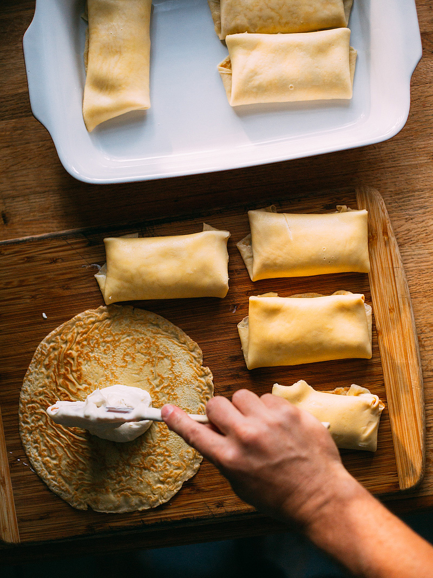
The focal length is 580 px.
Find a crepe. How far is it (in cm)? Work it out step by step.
Position in the image: (100, 367)
Edge pixels: (97, 510), (128, 307)
Size in pixels = sqrt((128 - 97)**2 + (510 - 307)**2) = 205 px
True size ~ 19.9 cm
Depth = focal length * true size / size in pixels = 580 * 19.9 / 205 = 56.3 cm
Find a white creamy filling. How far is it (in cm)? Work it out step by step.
Position in the image: (99, 413)
Edge pixels: (47, 413), (150, 405)
Size in pixels = sqrt((150 - 47)**2 + (413 - 405)**2) = 103 px
True size ~ 9.3 cm
Depth = focal length * true size / size in pixels = 580 * 9.3 / 103 = 52.4 cm
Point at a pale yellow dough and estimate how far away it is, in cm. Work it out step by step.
Position in the image: (289, 67)
Edge pixels: (219, 72), (355, 62)
Size in pixels = sqrt((355 - 219)**2 + (72 - 62)**2) = 136 px
True size ~ 13.0 cm
Depth = focal length * true size / size in pixels = 580 * 13.0 / 136 = 55.4 cm
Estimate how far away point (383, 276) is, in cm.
56.1
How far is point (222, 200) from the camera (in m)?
0.571
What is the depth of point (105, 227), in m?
0.569
